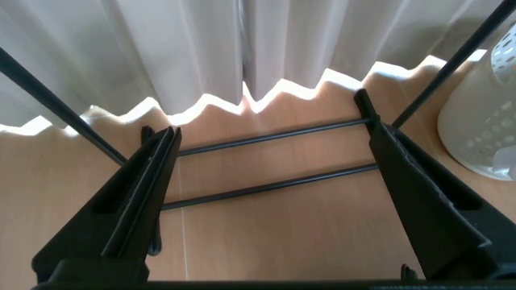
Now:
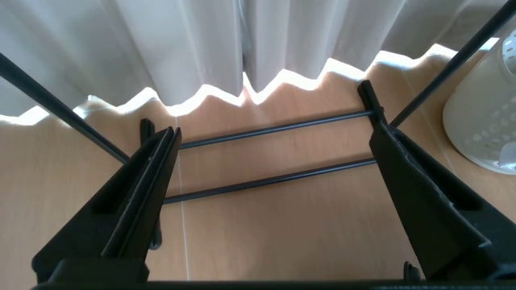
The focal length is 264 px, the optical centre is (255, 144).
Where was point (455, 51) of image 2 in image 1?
[447, 61]
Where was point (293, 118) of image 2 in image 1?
[292, 126]
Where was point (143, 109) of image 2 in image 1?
[145, 118]
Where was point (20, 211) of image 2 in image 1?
[20, 218]
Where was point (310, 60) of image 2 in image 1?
[308, 70]
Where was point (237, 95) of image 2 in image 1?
[237, 104]
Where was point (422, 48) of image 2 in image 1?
[417, 59]
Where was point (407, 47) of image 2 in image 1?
[402, 58]
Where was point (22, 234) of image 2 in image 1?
[21, 240]
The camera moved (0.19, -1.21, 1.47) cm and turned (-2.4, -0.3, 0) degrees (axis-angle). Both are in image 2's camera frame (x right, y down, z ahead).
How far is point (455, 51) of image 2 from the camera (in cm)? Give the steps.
In image 1: (447, 61)
Lens distortion: small
Without the rotation = (447, 61) rotated by (2.4, 0.3, 0) degrees = (452, 48)
Parallax in x = 452 - 455 = -3 px, too small to triangulate
Depth by eye ~ 95.5 cm
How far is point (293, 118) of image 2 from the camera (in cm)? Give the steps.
In image 1: (292, 126)
Lens distortion: small
Without the rotation = (292, 126) rotated by (2.4, 0.3, 0) degrees = (294, 115)
Parallax in y = 115 - 118 = -3 px, too small to triangulate
Depth by eye ~ 89.4 cm
